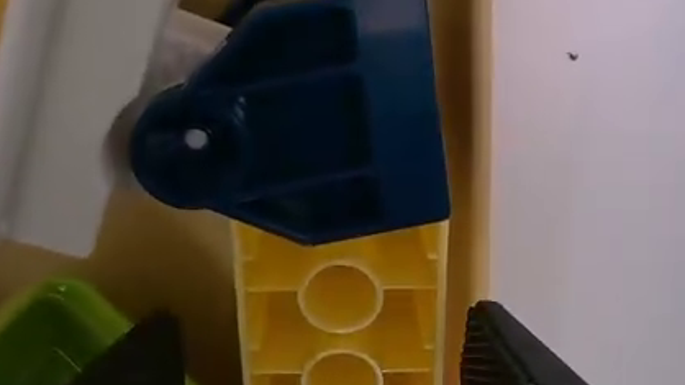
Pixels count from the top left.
the narrow yellow hollow plastic block at pixel (343,343) depth	102 mm.
the narrow yellow hollow plastic block at pixel (343,343) in-plane end effector correction	3 mm right and 6 mm down.
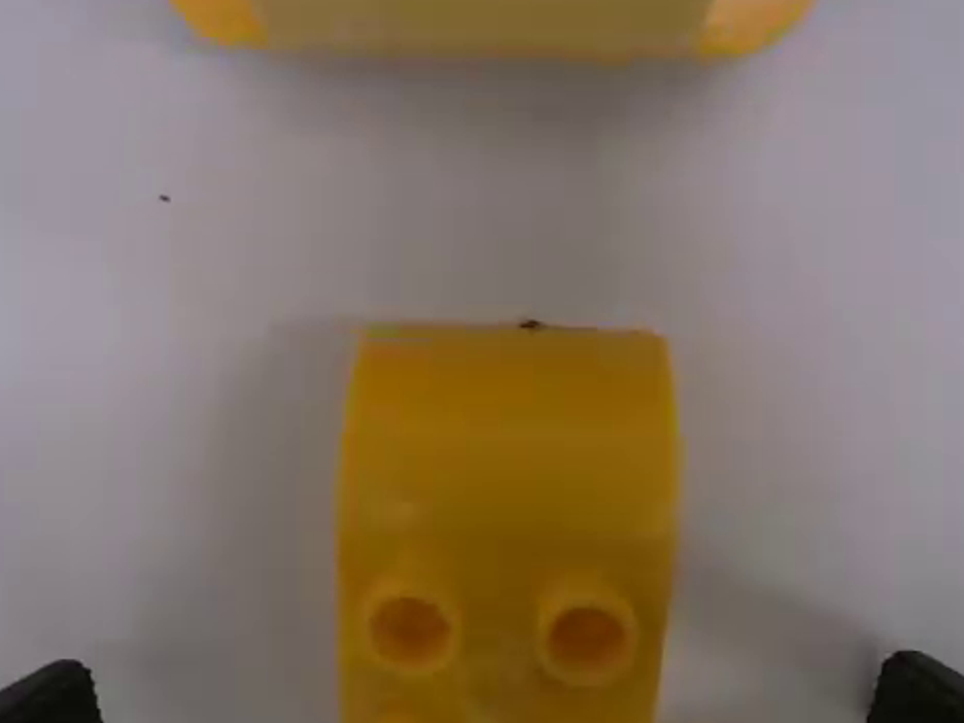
the yellow block at pixel (509,592) depth	75 mm.
the yellow block at pixel (509,592) in-plane end effector correction	2 mm right and 24 mm up.
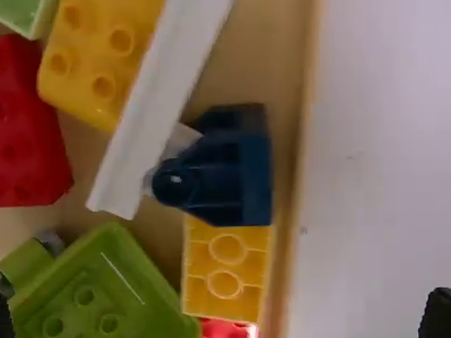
the green dish-like block at pixel (97,320) depth	168 mm.
the green dish-like block at pixel (97,320) in-plane end effector correction	47 mm left and 58 mm down.
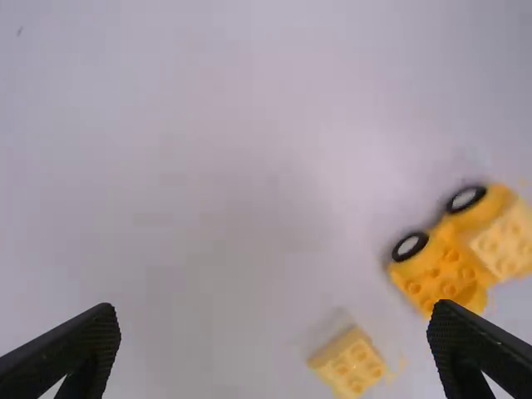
the paler yellow block at pixel (506,241) depth	191 mm.
